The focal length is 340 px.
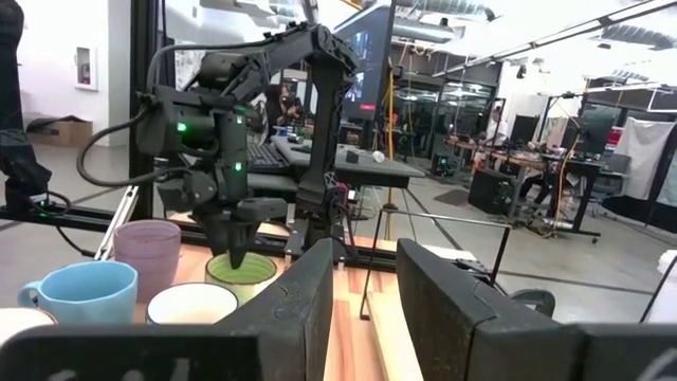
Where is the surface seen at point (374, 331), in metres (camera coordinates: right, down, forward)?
(0.054, 0.194, 0.474)

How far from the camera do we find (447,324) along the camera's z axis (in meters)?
0.066

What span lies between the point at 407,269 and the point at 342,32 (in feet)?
4.511

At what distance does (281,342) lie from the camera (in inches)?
1.96

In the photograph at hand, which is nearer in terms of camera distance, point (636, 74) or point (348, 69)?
point (348, 69)

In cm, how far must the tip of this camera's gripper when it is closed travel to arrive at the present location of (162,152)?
35.6

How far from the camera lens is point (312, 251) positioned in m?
0.096

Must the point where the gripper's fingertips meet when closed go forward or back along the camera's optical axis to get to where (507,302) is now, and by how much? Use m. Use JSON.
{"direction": "back", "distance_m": 0.045}

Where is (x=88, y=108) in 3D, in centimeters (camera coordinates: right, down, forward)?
(-322.3, -108.6, 440.2)

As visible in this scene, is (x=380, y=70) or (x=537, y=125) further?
(x=537, y=125)

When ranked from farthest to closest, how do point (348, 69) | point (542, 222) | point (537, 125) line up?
point (537, 125) > point (542, 222) > point (348, 69)

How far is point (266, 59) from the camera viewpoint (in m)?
0.445

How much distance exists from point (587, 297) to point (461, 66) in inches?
152.46

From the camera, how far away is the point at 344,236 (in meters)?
0.762

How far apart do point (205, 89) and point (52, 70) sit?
5228 millimetres

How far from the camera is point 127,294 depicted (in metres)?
0.371

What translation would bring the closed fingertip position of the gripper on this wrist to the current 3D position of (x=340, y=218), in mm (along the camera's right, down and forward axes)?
(-3, 36, 597)

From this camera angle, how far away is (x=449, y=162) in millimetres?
5365

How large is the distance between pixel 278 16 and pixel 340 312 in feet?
17.830

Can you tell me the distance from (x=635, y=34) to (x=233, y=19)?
528.4cm

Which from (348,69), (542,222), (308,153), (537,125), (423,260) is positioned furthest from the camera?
(537,125)

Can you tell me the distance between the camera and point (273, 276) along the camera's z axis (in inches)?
16.77

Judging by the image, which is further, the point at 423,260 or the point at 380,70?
the point at 380,70

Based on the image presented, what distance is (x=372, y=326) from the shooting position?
51.8 cm

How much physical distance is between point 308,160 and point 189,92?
2.288 ft

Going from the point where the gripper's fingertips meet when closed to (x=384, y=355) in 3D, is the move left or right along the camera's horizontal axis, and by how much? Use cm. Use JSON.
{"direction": "right", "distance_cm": 4.8}

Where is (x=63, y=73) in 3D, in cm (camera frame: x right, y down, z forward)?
(-339.8, -147.8, 422.4)
